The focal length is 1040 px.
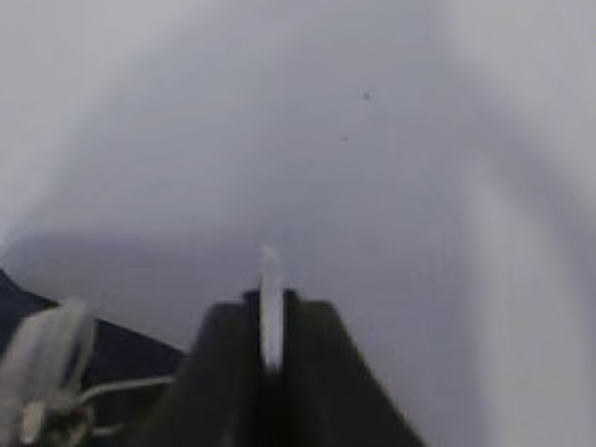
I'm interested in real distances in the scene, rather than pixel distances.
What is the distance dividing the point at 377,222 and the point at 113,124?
0.070 metres

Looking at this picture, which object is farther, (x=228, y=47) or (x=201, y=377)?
(x=228, y=47)

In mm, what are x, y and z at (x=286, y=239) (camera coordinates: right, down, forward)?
(-3, 4, 245)

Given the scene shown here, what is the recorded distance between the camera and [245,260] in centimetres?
24.7

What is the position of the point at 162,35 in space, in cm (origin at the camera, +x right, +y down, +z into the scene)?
(-3.4, -4.7, 25.6)

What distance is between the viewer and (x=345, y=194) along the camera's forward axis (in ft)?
0.796

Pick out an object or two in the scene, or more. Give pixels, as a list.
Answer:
- zipper slider (56, 426)

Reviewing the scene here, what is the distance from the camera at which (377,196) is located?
0.790 feet

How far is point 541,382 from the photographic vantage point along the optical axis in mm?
229

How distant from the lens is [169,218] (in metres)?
0.252

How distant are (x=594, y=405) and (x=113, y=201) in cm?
12.0

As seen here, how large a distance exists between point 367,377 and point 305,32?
159 mm

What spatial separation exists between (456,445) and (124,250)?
90 millimetres

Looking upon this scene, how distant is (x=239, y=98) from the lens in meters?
0.250

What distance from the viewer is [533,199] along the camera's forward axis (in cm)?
23.3

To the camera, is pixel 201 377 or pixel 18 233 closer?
pixel 201 377

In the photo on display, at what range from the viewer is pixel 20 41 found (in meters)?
0.265
